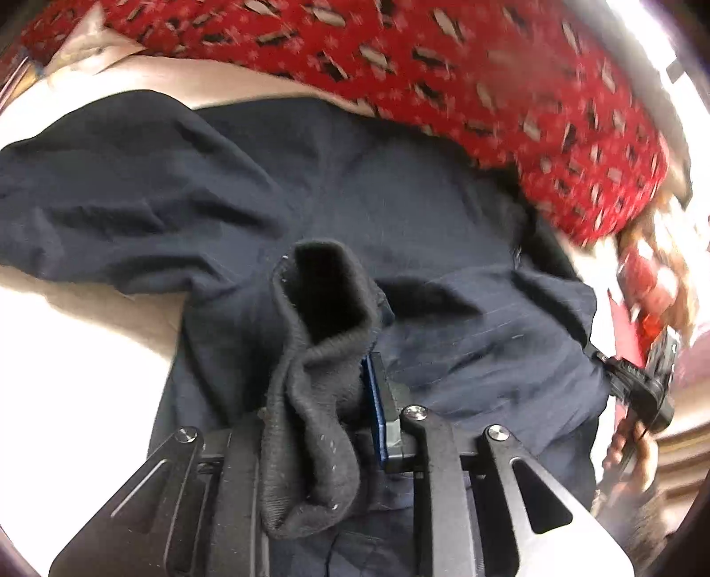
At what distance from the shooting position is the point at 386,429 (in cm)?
7.4

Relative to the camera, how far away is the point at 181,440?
0.06 meters

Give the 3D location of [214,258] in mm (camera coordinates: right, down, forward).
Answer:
(-66, -17, 125)

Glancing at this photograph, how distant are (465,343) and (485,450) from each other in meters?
0.09

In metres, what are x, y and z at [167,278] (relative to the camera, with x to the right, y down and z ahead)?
(-0.092, -0.007, 0.118)

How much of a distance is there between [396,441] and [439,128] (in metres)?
0.36

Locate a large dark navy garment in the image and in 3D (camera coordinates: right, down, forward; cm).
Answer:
(355, 195), at (0.5, -6.4, 17.2)

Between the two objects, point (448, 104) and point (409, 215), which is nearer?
point (409, 215)

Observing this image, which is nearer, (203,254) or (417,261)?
(203,254)

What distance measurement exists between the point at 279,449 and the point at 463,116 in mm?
380

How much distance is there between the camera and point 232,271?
0.421 ft

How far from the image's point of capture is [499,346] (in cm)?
15.5

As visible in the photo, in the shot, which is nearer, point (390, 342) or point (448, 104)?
point (390, 342)

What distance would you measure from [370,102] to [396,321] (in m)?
0.29

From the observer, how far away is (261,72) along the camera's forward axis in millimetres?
251

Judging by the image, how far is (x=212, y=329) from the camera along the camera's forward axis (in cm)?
12.5

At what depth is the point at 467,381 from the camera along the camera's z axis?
0.14 metres

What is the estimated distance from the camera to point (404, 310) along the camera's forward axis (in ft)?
0.51
